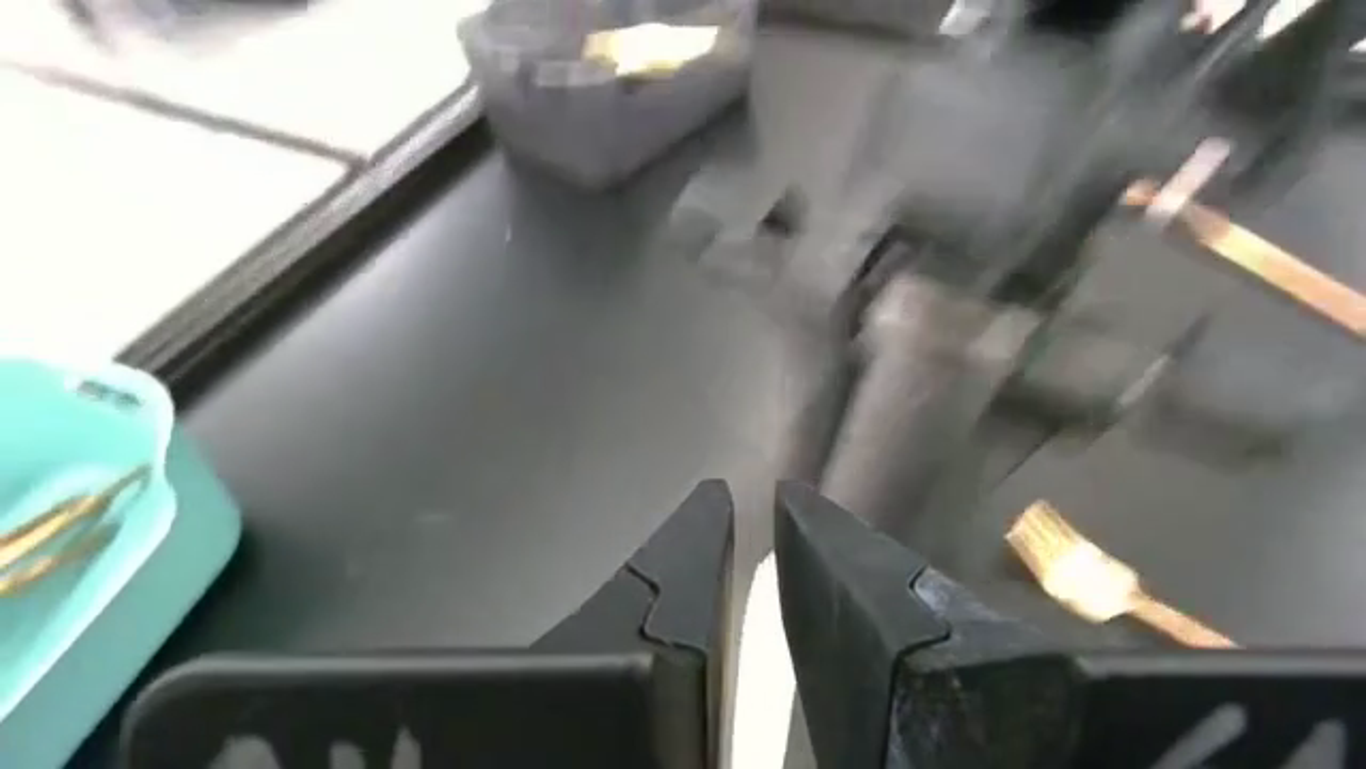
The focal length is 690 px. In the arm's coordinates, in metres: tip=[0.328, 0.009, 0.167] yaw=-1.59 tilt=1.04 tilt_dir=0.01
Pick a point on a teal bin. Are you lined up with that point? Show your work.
Teal bin: at (88, 415)
Going straight down, the gripper lands at: (743, 756)
Gap right in the picture ≈ -0.287 m
Gap up in the picture ≈ 0.131 m
Picture right, in the arm's axes = (cos(yaw), sin(yaw)) = (cos(-1.59), sin(-1.59)) = (-0.019, -1.000)
Picture up, in the arm's axes = (-sin(yaw), cos(yaw)) = (1.000, -0.019)
Move = gap right × picture right + gap up × picture up = -0.287 × (-0.019, -1.000) + 0.131 × (1.000, -0.019) = (0.136, 0.285) m
Target = tip + move = (0.328, 0.009) + (0.136, 0.285) = (0.464, 0.294) m
Length of the move = √(0.136² + 0.285²) = 0.316 m
Lined up (within 0.02 m)? 0.316 ≥ 0.02, so no
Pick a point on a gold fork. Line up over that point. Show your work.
Gold fork: at (1083, 577)
Going straight down, the gripper lands at: (743, 756)
Gap right in the picture ≈ 0.138 m
Gap up in the picture ≈ 0.061 m
Picture right, in the arm's axes = (cos(yaw), sin(yaw)) = (cos(-1.59), sin(-1.59)) = (-0.019, -1.000)
Picture up, in the arm's axes = (-sin(yaw), cos(yaw)) = (1.000, -0.019)
Move = gap right × picture right + gap up × picture up = 0.138 × (-0.019, -1.000) + 0.061 × (1.000, -0.019) = (0.058, -0.139) m
Target = tip + move = (0.328, 0.009) + (0.058, -0.139) = (0.386, -0.130) m
Length of the move = √(0.058² + (-0.139)²) = 0.151 m
Lined up already (within 0.02 m)? 0.151 ≥ 0.02, so no
